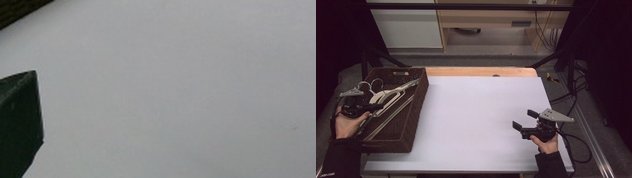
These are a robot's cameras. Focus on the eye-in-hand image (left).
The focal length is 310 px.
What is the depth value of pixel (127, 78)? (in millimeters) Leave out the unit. 339
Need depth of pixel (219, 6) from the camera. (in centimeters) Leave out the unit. 41.6
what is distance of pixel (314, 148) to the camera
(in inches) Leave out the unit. 9.6
